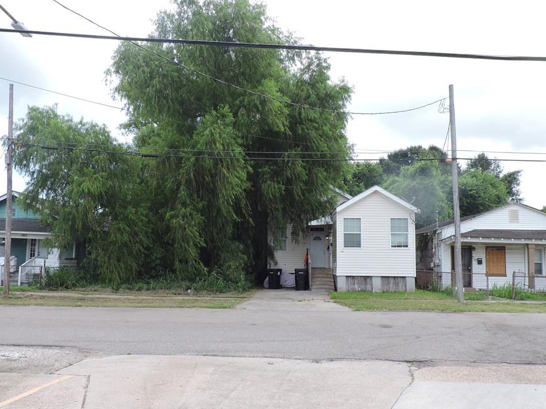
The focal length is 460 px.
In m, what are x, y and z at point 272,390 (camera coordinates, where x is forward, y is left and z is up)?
(6.01, 0.01, -2.48)

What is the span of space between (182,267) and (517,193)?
4683 cm

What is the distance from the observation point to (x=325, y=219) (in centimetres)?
2576

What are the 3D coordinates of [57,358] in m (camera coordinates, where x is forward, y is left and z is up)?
(7.78, 3.77, -2.70)

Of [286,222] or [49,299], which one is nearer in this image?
[49,299]

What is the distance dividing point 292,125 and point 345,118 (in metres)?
2.89

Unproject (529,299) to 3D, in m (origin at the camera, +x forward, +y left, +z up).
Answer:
(19.67, -10.88, -4.05)

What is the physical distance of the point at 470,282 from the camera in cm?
2408

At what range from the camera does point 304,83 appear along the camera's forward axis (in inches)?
910

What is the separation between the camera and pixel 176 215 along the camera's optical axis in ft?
66.4

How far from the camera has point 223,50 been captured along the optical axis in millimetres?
21075

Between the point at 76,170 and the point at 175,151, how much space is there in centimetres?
441

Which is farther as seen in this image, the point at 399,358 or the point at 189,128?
the point at 189,128

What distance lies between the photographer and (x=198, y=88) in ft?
70.6

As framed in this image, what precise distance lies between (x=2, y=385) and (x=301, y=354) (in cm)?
476

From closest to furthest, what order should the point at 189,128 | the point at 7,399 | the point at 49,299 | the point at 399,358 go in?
the point at 7,399 → the point at 399,358 → the point at 49,299 → the point at 189,128

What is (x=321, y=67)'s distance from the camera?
23.1 metres

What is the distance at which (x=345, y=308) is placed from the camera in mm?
16022

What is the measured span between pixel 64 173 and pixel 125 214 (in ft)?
11.2

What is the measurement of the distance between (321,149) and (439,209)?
17484mm

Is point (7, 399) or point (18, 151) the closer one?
point (7, 399)

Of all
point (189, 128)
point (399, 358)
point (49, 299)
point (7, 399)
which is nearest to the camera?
point (7, 399)

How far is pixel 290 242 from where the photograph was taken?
89.0 ft
